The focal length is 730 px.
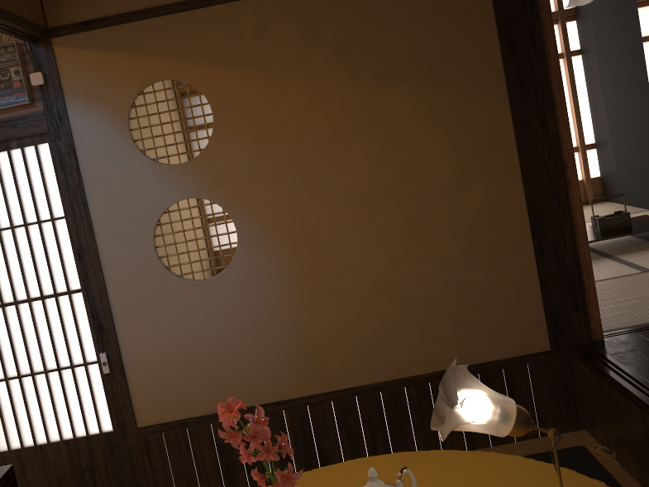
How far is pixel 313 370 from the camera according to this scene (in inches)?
148

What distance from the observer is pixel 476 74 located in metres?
3.58

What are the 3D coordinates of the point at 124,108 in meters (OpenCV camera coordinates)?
(-0.98, -0.66, 3.54)

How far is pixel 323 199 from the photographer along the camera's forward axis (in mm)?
3641

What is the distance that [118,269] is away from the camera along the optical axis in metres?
3.65

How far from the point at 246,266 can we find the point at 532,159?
4.95ft

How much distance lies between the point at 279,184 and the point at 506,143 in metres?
1.14

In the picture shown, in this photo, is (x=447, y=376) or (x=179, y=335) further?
(x=447, y=376)

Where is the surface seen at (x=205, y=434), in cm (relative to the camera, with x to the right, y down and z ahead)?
(-61, 98, 379)

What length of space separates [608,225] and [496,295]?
2.50m

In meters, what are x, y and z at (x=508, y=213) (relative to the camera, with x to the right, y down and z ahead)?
(0.91, -0.15, 3.69)

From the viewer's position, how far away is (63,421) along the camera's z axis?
17.9ft

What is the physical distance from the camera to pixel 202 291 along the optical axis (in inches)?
145

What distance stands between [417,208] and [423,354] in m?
0.74

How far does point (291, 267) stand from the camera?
3.69 m

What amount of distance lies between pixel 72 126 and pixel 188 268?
312cm

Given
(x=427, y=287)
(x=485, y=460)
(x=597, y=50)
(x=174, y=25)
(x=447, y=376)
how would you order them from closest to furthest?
(x=485, y=460) → (x=174, y=25) → (x=427, y=287) → (x=447, y=376) → (x=597, y=50)

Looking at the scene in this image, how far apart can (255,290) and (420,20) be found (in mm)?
1559

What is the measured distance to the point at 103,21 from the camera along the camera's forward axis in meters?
3.47

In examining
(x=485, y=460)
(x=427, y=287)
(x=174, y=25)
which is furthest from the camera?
(x=427, y=287)

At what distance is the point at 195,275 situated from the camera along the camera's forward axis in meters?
6.83

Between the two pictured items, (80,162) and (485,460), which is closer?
(485,460)
